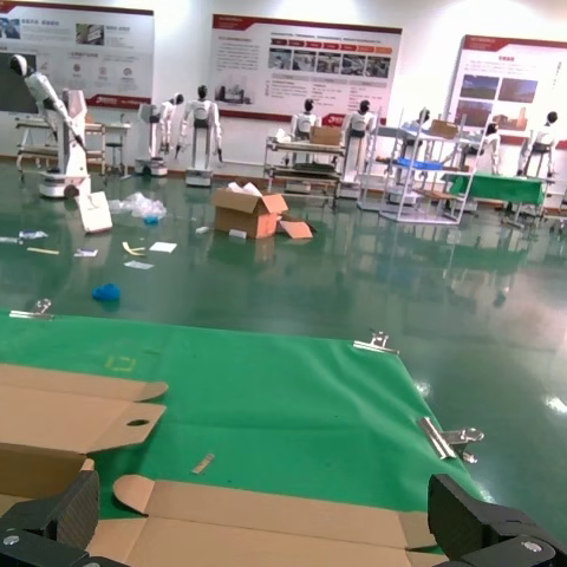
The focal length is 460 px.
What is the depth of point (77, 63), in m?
6.605
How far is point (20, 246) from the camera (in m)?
3.544
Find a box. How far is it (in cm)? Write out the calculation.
Position in the image: (248, 213)
Opposite edges: (215, 211), (276, 217)
Apparent span = √((276 - 215)² + (217 - 211)²) = 61 px
Actual span ≈ 60.4 cm
Distance from the camera = focal length × actual span / apparent span = 460 × 60.4 / 61 = 455.5 cm
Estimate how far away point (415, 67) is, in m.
5.933
